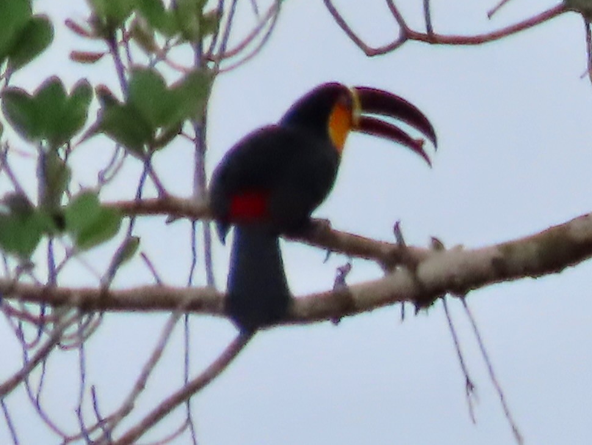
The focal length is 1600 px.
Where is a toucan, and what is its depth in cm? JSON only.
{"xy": [292, 186], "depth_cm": 225.7}
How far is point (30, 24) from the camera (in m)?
1.599
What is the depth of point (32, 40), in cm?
159.9
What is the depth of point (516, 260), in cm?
167.5
